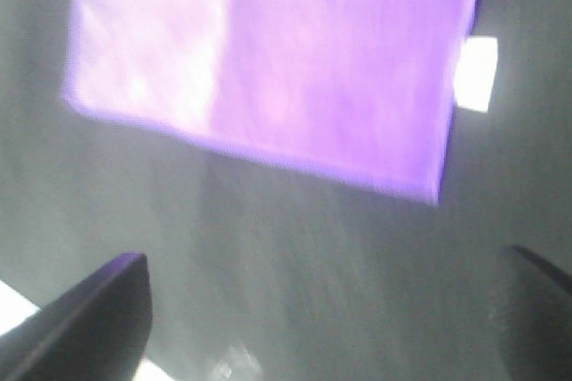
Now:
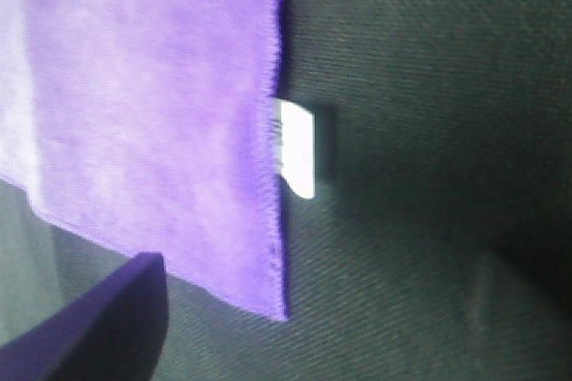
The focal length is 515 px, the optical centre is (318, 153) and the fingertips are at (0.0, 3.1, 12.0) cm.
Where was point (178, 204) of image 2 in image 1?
[354, 122]
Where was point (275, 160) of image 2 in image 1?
[455, 86]
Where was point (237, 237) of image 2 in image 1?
[410, 142]
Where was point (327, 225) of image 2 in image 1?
[488, 129]
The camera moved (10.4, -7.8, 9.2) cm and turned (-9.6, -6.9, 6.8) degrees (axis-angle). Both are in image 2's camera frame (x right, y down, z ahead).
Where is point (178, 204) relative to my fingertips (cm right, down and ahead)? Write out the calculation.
In image 1: (354, 122)
Lens distortion: small
Without the rotation = (354, 122) rotated by (9.6, 6.9, -6.8) degrees = (410, 25)
Disparity in x = 410 - 178 = 232 px
Pixels from centre = 410 - 318 = 92 px
Depth = (focal length * move right - pixels from centre * move ahead) / disparity = (515 * 10.4 - 92 * 9.2) / 232 = (5356 - 846.4) / 232 = 4509.6 / 232 = 19.4 cm
Right of the camera = (x - centre x) * depth / focal length = (178 - 318) * 19.4 / 515 = -5.3 cm
Down from the camera = (y - centre y) * depth / focal length = (204 - 153) * 19.4 / 515 = 1.9 cm
From the fingertips = (right, down, depth) - fingertips = (-5.3, 1.9, 19.4) - (0.0, 3.1, 12.0) = (-5.3, -1.2, 7.4) cm
Would closing now pinch that exact spot? no
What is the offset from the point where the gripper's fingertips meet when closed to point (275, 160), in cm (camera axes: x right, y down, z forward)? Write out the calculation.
In image 1: (455, 86)
Lens distortion: small
Without the rotation = (455, 86) rotated by (9.6, 6.9, -6.8) degrees = (516, -30)
Disparity in x = 516 - 275 = 241 px
Pixels from centre = 516 - 318 = 198 px
Depth = (focal length * move right - pixels from centre * move ahead) / disparity = (515 * 10.4 - 198 * 9.2) / 241 = (5356 - 1821.6) / 241 = 3534.4 / 241 = 14.7 cm
Right of the camera = (x - centre x) * depth / focal length = (275 - 318) * 14.7 / 515 = -1.2 cm
Down from the camera = (y - centre y) * depth / focal length = (160 - 153) * 14.7 / 515 = 0.2 cm
From the fingertips = (right, down, depth) - fingertips = (-1.2, 0.2, 14.7) - (0.0, 3.1, 12.0) = (-1.2, -2.9, 2.7) cm
Would closing now pinch that exact spot? no
